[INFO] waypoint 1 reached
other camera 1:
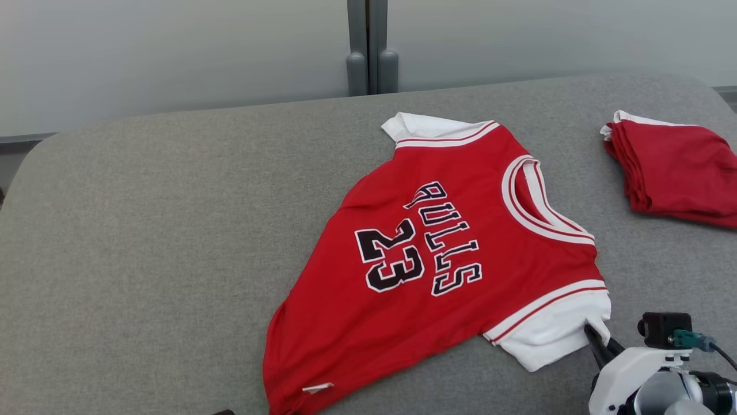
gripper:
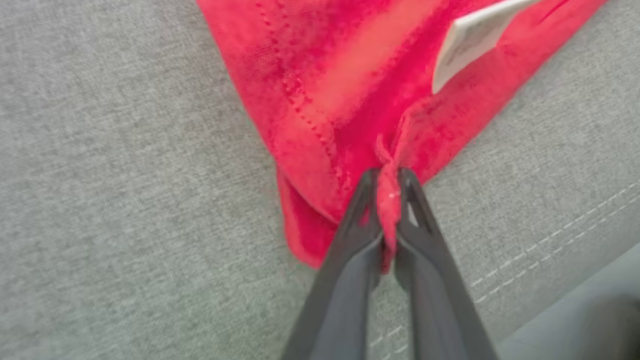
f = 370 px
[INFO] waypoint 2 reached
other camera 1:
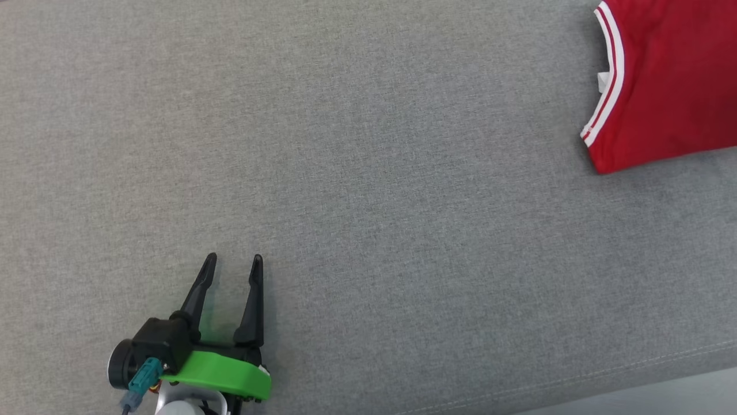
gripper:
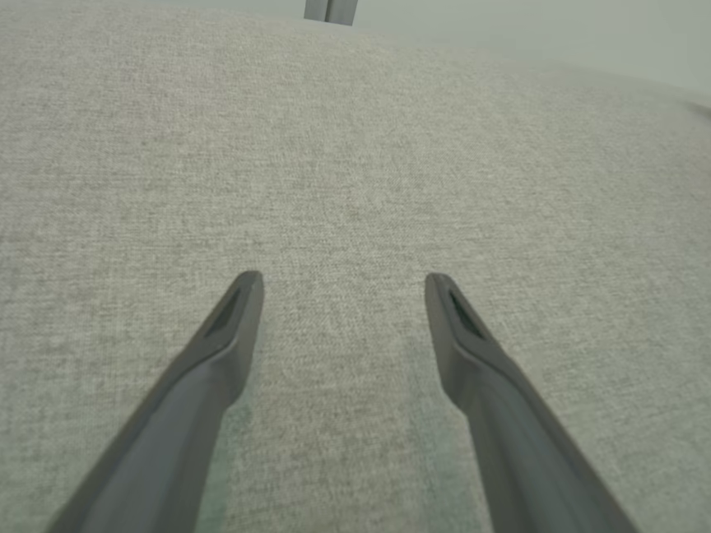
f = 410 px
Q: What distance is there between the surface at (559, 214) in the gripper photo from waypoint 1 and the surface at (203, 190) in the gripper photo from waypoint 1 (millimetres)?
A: 123
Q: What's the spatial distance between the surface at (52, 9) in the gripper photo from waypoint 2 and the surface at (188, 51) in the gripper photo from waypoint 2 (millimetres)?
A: 89
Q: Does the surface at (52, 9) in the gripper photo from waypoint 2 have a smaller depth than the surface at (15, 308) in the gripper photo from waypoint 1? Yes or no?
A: no
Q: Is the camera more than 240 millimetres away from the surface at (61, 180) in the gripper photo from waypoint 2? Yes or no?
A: no
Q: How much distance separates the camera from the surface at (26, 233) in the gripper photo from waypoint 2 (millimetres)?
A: 109
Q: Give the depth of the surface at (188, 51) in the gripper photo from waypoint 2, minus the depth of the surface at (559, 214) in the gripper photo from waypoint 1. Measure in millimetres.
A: 78
